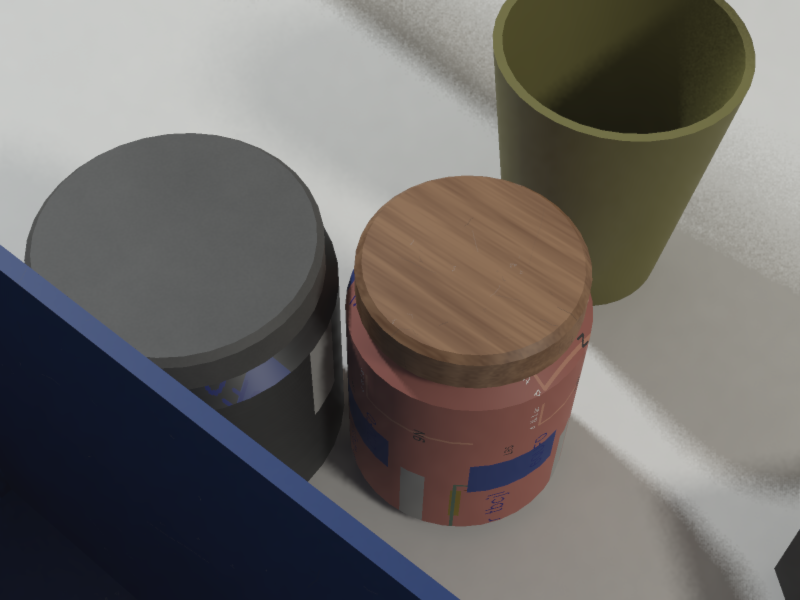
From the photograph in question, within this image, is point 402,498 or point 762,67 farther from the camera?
point 762,67

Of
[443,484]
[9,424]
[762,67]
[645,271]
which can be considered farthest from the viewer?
[762,67]

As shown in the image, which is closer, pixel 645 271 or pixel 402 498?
pixel 402 498

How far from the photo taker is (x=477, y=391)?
12.96 inches

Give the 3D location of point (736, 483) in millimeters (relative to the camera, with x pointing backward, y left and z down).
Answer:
(-405, -110, 60)

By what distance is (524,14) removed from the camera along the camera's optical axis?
40.0 cm

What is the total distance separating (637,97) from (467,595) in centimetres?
18.3

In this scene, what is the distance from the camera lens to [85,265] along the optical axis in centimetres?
33.5

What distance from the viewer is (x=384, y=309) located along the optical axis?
12.77 inches

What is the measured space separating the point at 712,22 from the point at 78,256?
21.2 cm

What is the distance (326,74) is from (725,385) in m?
0.206

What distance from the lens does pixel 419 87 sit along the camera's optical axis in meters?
0.508

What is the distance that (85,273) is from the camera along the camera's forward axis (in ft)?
1.095

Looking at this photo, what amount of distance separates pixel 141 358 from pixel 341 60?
1.015 ft

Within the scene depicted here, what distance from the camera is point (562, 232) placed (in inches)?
13.40

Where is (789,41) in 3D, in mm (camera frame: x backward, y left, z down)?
(-527, -166, -110)

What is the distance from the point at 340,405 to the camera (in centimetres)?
39.9
